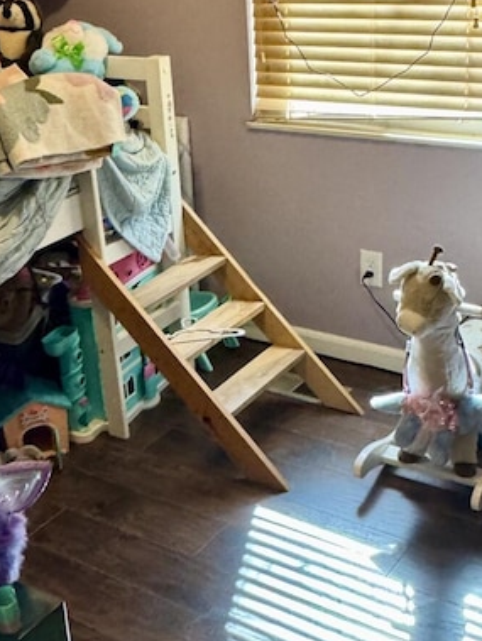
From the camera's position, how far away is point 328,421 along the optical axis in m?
2.88

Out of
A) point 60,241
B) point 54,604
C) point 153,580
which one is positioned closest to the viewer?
point 54,604

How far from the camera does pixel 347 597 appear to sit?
2203 mm

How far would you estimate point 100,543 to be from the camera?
7.86ft

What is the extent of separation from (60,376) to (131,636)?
872 millimetres

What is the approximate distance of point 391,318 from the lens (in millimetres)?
3054

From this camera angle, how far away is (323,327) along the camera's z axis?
127 inches

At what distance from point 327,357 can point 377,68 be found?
98 cm

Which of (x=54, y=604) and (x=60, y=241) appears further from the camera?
(x=60, y=241)

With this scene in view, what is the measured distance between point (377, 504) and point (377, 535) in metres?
0.12

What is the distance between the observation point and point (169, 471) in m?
2.67

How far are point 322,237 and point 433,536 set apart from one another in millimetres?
1058

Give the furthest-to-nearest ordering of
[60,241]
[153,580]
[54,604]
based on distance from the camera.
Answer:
[60,241] → [153,580] → [54,604]

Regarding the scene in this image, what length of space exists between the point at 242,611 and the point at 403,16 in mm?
1630

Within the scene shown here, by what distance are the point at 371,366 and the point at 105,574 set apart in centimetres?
123

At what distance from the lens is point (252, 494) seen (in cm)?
256

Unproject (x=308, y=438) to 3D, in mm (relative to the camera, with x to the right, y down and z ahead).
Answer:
(193, 334, 2798)

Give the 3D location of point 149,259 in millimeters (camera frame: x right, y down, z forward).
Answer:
(-271, -183, 2857)

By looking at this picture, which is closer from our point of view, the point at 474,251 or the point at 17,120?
the point at 17,120

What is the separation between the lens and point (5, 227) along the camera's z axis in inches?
93.4

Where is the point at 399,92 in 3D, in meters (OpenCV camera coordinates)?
(0.46, -0.66, 2.77)

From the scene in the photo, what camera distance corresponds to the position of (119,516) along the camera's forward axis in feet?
8.17

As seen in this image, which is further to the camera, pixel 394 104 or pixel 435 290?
pixel 394 104
